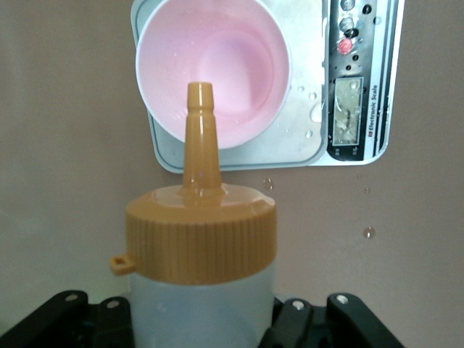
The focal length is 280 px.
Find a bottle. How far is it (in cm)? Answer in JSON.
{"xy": [199, 257], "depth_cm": 8.0}
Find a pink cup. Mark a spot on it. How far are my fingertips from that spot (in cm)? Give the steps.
Where the fingertips would meet: pixel (215, 277), depth ≈ 16.4 cm
Pink cup: pixel (228, 43), depth ≈ 18.9 cm
Ahead = object depth - fingertip depth = 18.9 - 16.4 = 2.5 cm
Right of the fingertips ≈ 0.7 cm
Down from the fingertips ≈ -14.9 cm
Total distance = sqrt(ahead^2 + right^2 + down^2) = sqrt(2.5^2 + 0.7^2 + (-14.9)^2) = 15.1 cm
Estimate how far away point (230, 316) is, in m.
0.08
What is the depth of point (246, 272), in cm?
9.3
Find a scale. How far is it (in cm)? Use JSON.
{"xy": [332, 119], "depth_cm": 23.1}
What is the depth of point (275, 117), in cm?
15.2
